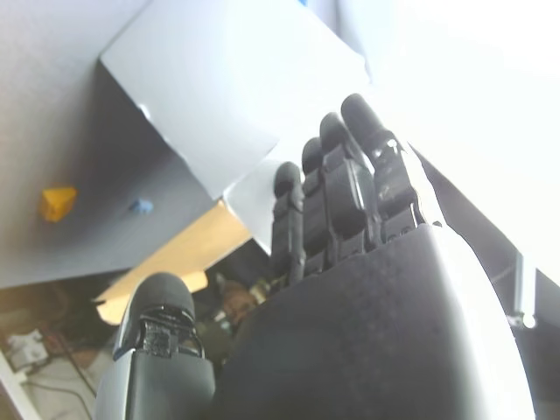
Checking: how far is the surface at x=90, y=34 from my camera right now? Round it.
22 cm
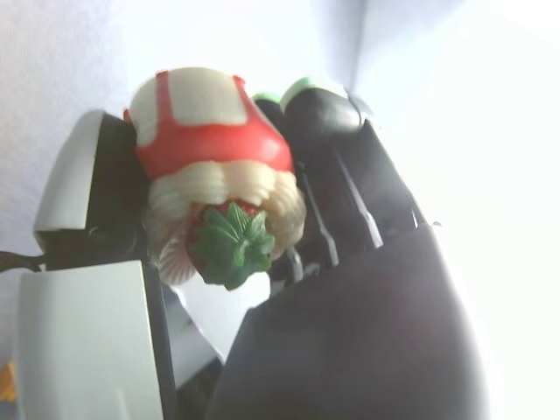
Checking: how far is the surface at x=36, y=152 from my camera right now? Round it.
15 cm
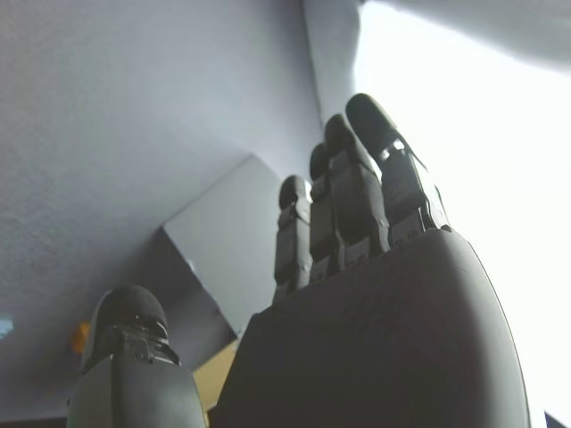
Checking: how far is the surface at x=71, y=112 from my camera right now? Round it.
22 cm
